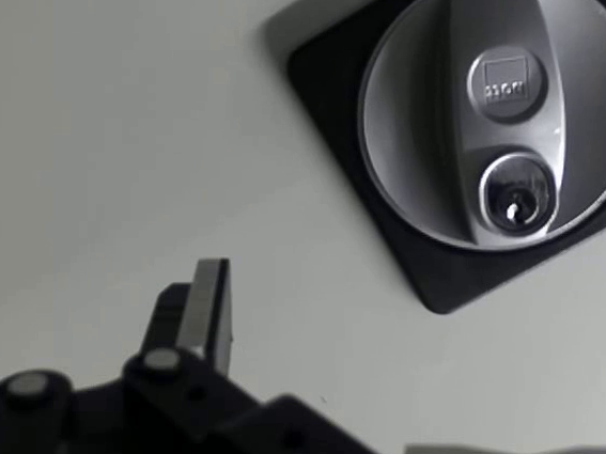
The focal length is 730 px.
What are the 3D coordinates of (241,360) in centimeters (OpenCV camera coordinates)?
(-1.8, 3.9, 21.7)

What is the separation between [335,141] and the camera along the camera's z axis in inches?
7.82

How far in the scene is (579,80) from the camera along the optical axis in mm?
190

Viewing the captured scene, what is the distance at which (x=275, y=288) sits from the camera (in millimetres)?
212

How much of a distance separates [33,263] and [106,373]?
0.039 meters

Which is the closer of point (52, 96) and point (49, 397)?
point (49, 397)

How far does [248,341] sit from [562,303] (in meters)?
0.091

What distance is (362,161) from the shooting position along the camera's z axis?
0.199m

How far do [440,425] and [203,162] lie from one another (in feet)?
0.345

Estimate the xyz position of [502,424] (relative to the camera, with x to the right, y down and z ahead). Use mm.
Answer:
(59, 59, 222)

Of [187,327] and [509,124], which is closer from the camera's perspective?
[187,327]

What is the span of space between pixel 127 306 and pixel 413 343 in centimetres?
8.4

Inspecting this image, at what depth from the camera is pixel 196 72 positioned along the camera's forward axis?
0.196 metres

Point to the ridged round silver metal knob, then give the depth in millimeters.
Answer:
(505, 115), 186 millimeters

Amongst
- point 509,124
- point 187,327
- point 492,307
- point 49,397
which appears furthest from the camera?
point 492,307

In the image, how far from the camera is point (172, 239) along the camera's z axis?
0.208 meters

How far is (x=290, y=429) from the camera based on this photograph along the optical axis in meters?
0.093

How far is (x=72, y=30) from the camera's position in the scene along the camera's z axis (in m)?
0.193
